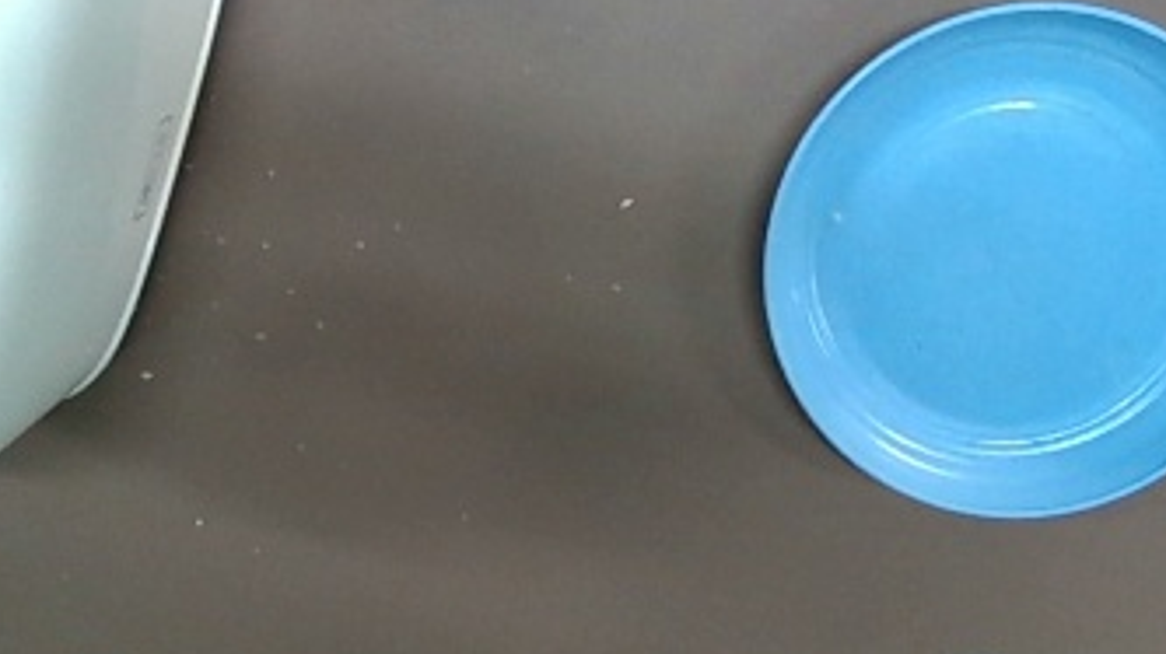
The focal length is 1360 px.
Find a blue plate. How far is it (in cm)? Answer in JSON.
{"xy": [1034, 253], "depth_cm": 52.6}
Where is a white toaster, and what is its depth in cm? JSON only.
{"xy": [54, 22], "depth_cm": 35.8}
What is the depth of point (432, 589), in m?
0.553
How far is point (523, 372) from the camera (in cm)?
53.7
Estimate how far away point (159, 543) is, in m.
0.547
